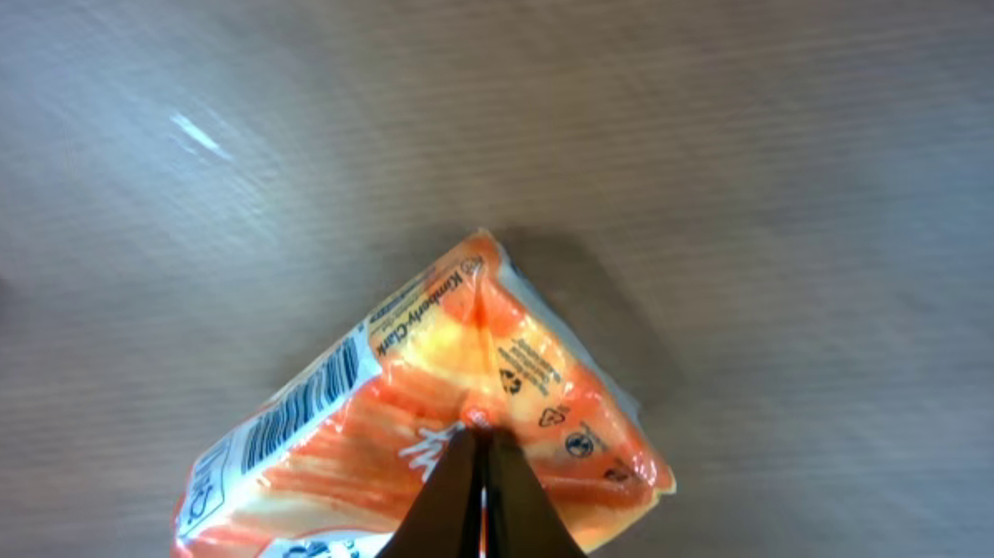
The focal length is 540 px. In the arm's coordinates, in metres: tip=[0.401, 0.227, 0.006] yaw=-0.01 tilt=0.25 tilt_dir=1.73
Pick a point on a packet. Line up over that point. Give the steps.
Packet: at (461, 357)
Where the gripper would land: (487, 409)
Offset right in the picture ≈ -0.003 m
Offset up in the picture ≈ 0.021 m
Picture right, in the arm's axes = (cos(yaw), sin(yaw)) = (cos(-0.01), sin(-0.01)) = (1.000, -0.010)
Picture up, in the arm's axes = (-sin(yaw), cos(yaw)) = (0.010, 1.000)
Move = offset right × picture right + offset up × picture up = -0.003 × (1.000, -0.010) + 0.021 × (0.010, 1.000) = (-0.003, 0.021) m
New position = tip + move = (0.401, 0.227) + (-0.003, 0.021) = (0.398, 0.248) m
Distance to move = √((-0.003)² + 0.021²) = 0.021 m
Lined up before moving (within 0.02 m)? 0.021 ≥ 0.02, so no
